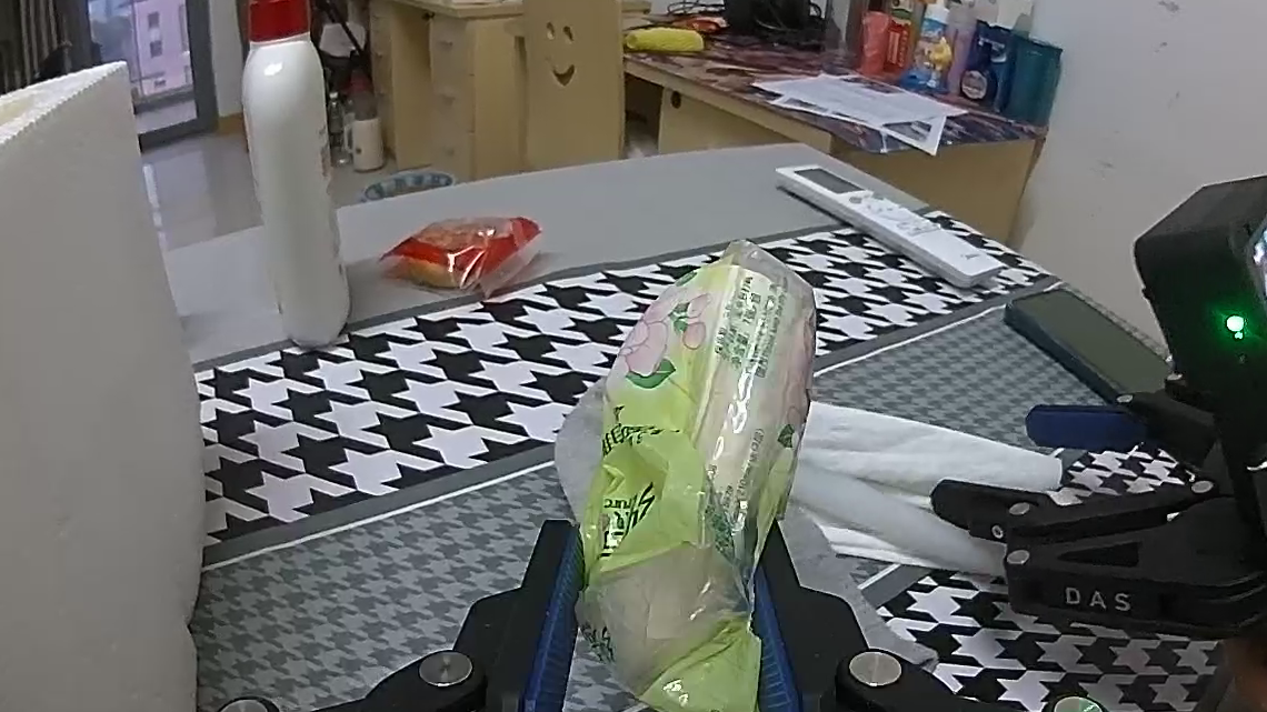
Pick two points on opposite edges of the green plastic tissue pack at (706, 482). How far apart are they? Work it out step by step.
Actual span: about 3.3 cm
Endpoints: (599, 466), (787, 495)
Span in pixels = sqrt((787 - 599)^2 + (495 - 466)^2) = 190 px
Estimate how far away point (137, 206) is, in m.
0.159
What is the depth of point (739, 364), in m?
0.119
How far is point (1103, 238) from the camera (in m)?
0.962
